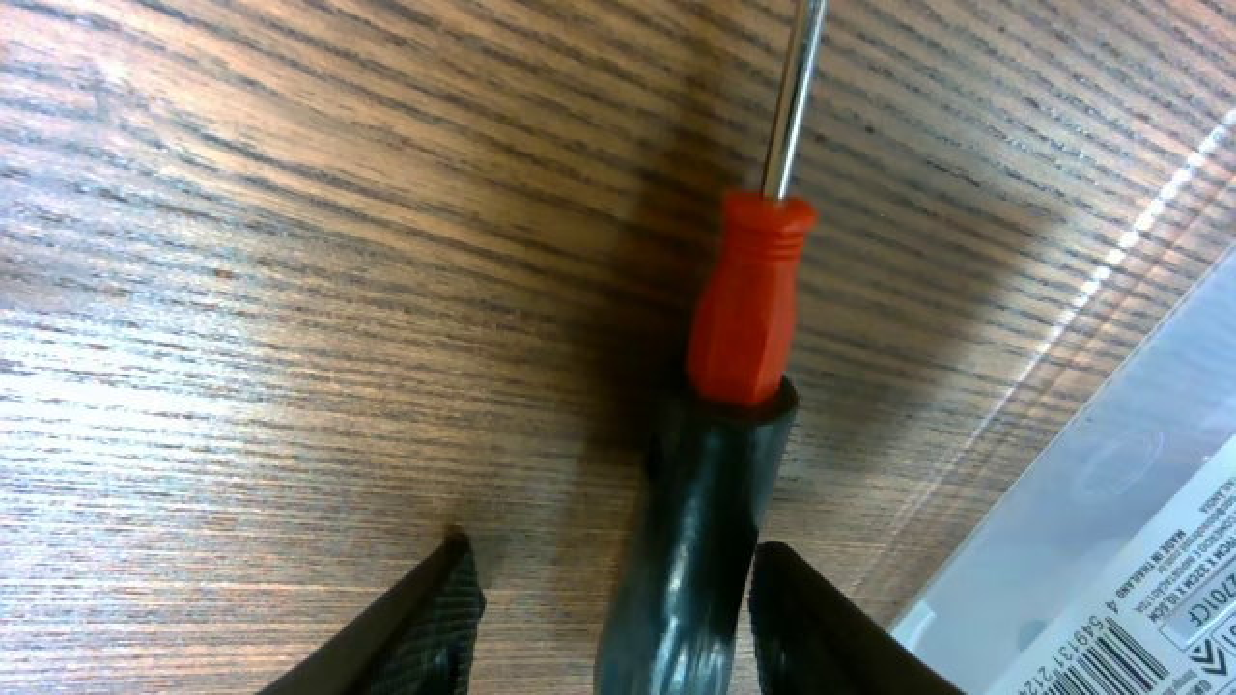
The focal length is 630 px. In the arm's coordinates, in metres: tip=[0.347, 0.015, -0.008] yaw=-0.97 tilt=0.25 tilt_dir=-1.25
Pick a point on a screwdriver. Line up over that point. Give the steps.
Screwdriver: at (730, 404)
Going straight down, the gripper lands at: (613, 571)
Offset right in the picture ≈ 0.013 m
Offset up in the picture ≈ 0.033 m
Picture right, in the arm's axes = (cos(yaw), sin(yaw)) = (cos(-0.97), sin(-0.97)) = (0.565, -0.825)
Picture up, in the arm's axes = (-sin(yaw), cos(yaw)) = (0.825, 0.565)
Move = offset right × picture right + offset up × picture up = 0.013 × (0.565, -0.825) + 0.033 × (0.825, 0.565) = (0.035, 0.008) m
Target = tip + move = (0.347, 0.015) + (0.035, 0.008) = (0.382, 0.023) m
Distance to move = √(0.035² + 0.008²) = 0.036 m
Lined up before moving (within 0.02 m)? 0.036 ≥ 0.02, so no
